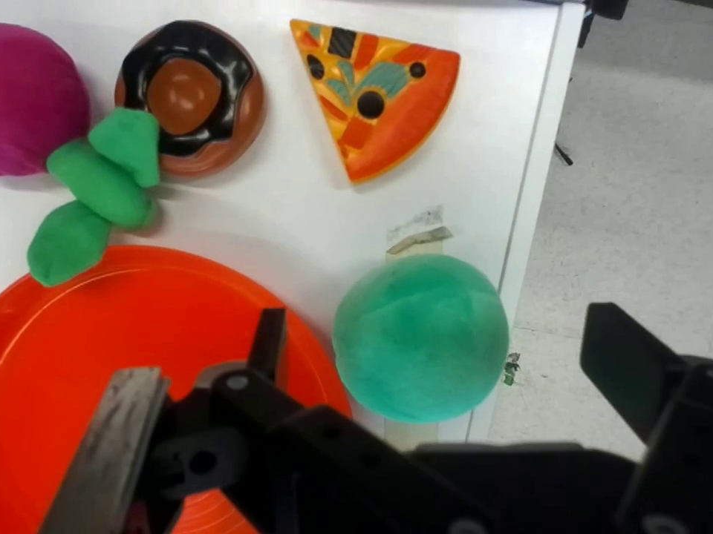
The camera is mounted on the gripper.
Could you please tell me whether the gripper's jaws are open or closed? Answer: Open
From this vantage point, how far off is pixel (399, 429)? Answer: 25.2 centimeters
How far away from the viewer does the toy donut at (244, 119) sit? Answer: 21.4 centimeters
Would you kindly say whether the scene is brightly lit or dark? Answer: Brightly lit
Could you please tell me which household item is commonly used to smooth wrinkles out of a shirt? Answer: An iron
Given pixel (18, 341) and pixel (164, 115), return the one closer to the camera. Answer: pixel (164, 115)
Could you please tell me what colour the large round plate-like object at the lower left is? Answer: Bright orange-red
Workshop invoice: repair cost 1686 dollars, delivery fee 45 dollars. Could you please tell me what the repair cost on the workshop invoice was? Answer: The repair cost was 1686 dollars.
